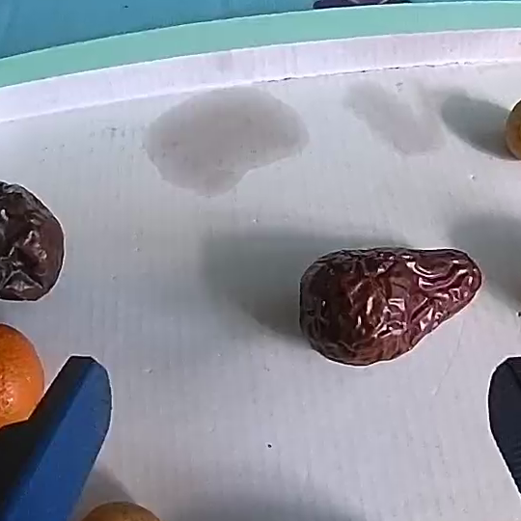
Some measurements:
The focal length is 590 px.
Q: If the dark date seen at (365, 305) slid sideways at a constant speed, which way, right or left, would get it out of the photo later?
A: left
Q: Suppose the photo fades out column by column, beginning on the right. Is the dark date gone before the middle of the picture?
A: yes
